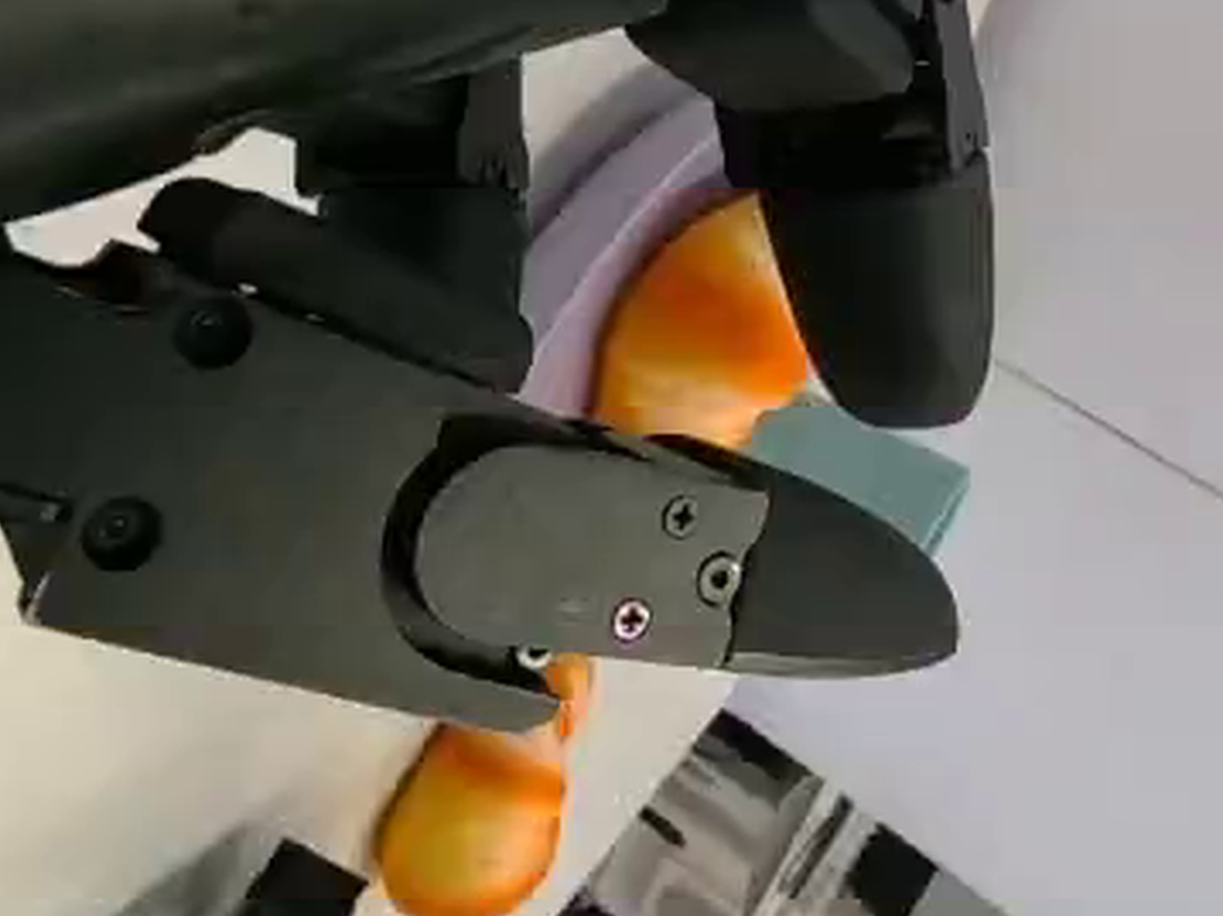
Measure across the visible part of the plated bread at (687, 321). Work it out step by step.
Actual size ≈ 5.9 cm
Edge pixels: (635, 270), (773, 407)
Size in the image = √((773 − 635)² + (407 − 270)²) = 194 px
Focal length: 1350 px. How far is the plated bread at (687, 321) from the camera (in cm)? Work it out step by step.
Depth = focal length × actual size / size in the image = 1350 × 5.9 / 194 = 41.1 cm
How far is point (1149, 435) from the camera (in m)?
0.71
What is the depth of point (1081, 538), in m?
0.76
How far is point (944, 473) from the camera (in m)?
0.61
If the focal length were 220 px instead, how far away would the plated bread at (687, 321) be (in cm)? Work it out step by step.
Depth = focal length × actual size / size in the image = 220 × 5.9 / 194 = 6.7 cm
